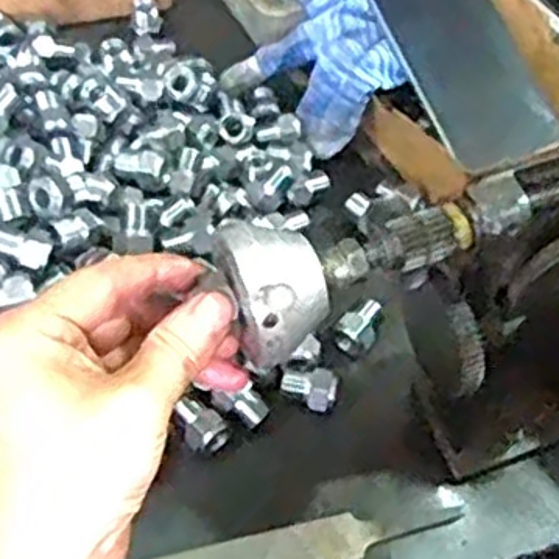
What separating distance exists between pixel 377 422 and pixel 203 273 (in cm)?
18.5

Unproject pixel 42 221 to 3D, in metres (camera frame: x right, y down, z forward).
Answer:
(-0.121, -0.029, 0.474)

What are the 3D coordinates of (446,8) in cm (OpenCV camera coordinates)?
(10.6, -17.3, 60.2)

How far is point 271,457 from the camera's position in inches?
18.86

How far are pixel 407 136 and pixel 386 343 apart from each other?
133 millimetres

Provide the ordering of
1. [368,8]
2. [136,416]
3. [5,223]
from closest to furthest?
[136,416] < [5,223] < [368,8]

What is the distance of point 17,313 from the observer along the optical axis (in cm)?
30.8

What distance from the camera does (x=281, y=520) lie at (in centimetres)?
45.8

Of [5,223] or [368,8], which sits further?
[368,8]

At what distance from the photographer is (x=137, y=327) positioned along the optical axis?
34.9 centimetres

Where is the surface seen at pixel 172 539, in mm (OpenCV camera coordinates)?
(-52, 126, 446)

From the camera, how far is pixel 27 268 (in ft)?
1.505

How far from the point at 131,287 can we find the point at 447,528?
0.739ft

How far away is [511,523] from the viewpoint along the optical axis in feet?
1.522

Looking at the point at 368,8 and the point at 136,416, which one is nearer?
the point at 136,416

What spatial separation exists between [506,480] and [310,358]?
11.8cm

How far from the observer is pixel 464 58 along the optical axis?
1.969 feet

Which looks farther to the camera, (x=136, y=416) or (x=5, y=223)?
(x=5, y=223)

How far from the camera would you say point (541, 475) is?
47.5 centimetres

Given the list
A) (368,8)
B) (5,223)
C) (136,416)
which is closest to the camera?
(136,416)

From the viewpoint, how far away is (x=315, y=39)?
584mm

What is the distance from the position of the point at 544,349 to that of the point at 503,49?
20.6cm

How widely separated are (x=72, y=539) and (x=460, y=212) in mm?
185
